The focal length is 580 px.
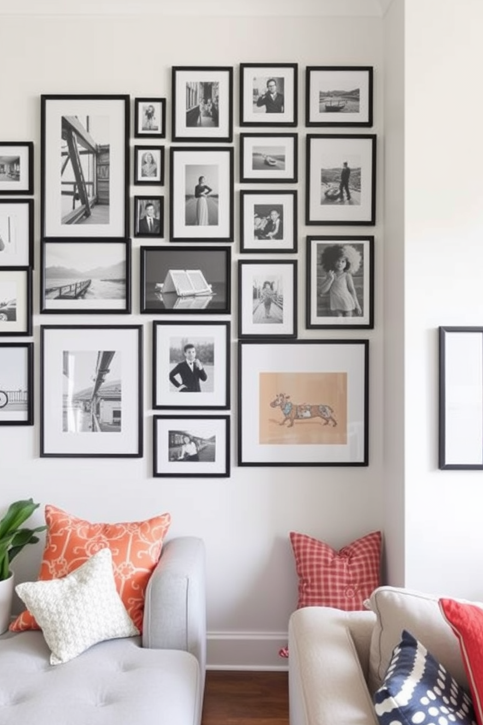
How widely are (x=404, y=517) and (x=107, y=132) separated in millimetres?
2003

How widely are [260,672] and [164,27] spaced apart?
2.80m

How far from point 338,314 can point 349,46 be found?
1.16 m

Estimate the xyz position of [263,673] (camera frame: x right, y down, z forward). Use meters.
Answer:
(0.09, 1.34, 2.44)

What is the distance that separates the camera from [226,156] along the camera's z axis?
2.52 meters

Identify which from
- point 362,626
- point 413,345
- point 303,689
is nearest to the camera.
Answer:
point 303,689

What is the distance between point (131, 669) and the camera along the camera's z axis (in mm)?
1701

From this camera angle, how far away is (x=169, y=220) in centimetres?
252

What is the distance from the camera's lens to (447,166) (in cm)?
221

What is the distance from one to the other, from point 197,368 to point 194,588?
937 millimetres

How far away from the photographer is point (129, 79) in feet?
8.31

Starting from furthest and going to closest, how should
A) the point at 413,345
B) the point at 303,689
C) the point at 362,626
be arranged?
the point at 413,345
the point at 362,626
the point at 303,689

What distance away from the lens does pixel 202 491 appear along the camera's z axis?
8.17 ft

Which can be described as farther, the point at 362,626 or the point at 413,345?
the point at 413,345

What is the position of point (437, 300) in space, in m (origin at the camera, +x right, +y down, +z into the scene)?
(0.74, -0.23, 2.19)

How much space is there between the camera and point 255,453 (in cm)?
249

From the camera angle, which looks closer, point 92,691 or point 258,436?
point 92,691

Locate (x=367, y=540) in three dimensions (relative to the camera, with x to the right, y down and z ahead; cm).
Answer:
(52, 74, 239)

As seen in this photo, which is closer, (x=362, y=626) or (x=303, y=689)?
(x=303, y=689)

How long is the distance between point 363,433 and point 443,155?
114 centimetres

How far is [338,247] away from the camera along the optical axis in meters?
2.50

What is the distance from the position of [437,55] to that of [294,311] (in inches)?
43.4

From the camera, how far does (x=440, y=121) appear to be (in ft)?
7.27
